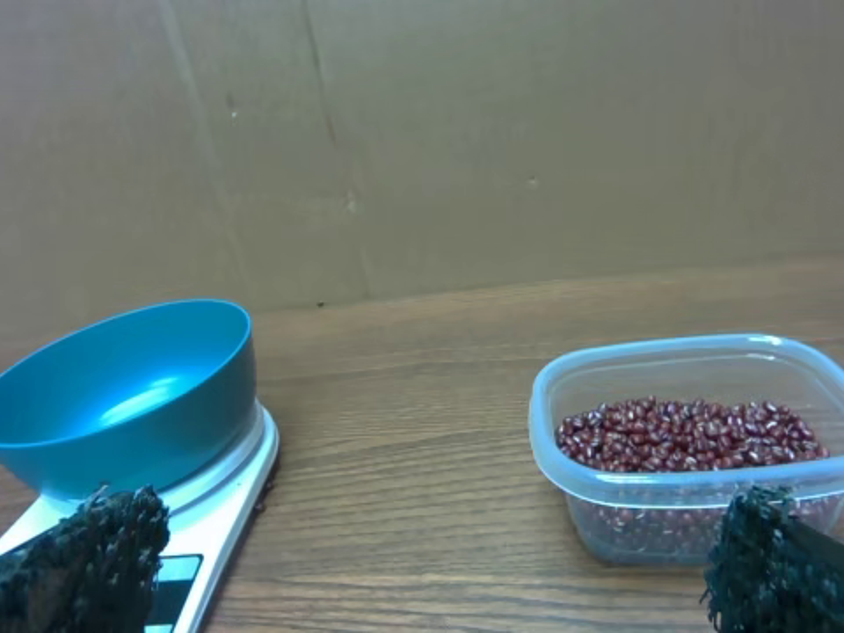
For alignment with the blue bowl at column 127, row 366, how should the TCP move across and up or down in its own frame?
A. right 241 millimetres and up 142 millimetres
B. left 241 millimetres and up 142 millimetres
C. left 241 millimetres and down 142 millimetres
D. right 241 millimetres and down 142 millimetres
C

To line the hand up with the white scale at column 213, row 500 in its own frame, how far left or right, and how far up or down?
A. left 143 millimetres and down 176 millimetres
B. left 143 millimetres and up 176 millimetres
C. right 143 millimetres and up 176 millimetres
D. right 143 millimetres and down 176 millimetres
A

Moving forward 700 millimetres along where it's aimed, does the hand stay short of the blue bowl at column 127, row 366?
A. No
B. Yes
A

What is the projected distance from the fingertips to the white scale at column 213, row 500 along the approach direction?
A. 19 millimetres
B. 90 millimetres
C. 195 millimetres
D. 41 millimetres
C

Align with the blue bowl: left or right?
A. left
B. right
A

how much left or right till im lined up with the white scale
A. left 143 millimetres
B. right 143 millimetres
A

